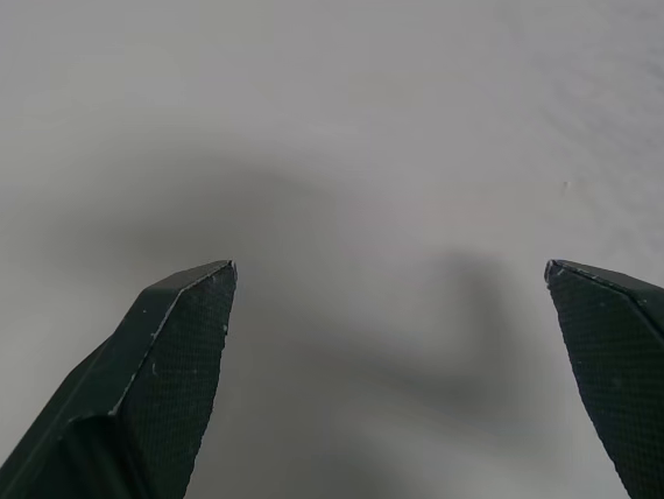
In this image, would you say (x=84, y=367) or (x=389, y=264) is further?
(x=389, y=264)

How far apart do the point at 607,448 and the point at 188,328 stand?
0.240 feet

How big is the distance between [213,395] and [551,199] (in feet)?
0.37

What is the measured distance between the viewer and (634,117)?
0.523ft

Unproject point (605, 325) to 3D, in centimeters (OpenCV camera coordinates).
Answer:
(4.7, 1.3, 7.7)

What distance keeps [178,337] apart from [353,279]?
63 millimetres

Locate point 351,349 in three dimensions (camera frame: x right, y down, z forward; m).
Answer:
(0.005, 0.025, 0.116)

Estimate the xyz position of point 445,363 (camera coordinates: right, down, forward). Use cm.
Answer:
(2.8, 2.8, 11.2)

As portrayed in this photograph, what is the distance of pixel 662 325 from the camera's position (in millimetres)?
65

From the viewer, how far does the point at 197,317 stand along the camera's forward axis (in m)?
0.08

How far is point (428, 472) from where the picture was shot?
0.10 meters

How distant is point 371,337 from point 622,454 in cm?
6.0

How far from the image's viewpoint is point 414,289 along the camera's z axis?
0.12 meters

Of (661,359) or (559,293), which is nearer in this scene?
(661,359)

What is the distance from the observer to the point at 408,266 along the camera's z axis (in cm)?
12.9

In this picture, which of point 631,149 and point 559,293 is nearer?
point 559,293

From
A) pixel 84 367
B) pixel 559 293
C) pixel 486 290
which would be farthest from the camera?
pixel 486 290

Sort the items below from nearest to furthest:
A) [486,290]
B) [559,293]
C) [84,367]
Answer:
[84,367], [559,293], [486,290]

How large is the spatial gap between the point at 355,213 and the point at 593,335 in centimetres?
7.5

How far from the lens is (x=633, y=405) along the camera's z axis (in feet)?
0.23

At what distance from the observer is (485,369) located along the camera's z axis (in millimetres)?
109

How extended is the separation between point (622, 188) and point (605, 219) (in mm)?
16

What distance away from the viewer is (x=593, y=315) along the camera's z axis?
80mm
